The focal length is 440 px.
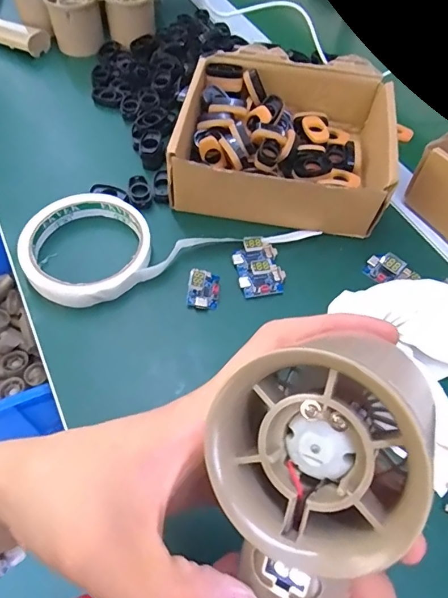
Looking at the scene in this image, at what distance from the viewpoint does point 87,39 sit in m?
0.48

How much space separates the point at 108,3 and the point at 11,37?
108 mm

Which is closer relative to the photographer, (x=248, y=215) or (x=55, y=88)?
(x=248, y=215)

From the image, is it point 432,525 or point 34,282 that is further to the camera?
point 34,282

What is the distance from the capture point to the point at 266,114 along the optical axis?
0.38 metres

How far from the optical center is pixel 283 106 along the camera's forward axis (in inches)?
15.33

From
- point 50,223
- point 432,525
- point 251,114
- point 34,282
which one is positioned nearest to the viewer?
point 432,525

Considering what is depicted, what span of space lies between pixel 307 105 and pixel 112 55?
0.22m

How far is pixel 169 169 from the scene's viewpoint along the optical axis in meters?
0.33

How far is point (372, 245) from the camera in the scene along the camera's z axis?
0.35 m

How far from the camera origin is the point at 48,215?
334 mm

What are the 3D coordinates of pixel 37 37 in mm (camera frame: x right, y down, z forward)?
(-197, -275, 465)

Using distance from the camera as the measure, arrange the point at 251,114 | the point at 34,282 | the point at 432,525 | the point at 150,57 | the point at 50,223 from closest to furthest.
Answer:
1. the point at 432,525
2. the point at 34,282
3. the point at 50,223
4. the point at 251,114
5. the point at 150,57

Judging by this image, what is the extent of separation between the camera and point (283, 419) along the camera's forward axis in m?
0.13

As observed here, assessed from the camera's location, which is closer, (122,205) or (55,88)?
(122,205)

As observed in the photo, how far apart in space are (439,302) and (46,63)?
0.46 metres

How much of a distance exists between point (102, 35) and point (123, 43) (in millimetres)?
24

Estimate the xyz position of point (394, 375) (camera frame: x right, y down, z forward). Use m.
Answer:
(0.058, 0.026, 0.150)

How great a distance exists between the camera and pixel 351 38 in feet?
4.20

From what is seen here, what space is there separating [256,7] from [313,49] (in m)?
0.08

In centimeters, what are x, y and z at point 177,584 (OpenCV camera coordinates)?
(-1.3, 7.7, 12.0)

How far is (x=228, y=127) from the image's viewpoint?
14.56 inches

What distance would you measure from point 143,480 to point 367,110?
38.1 cm
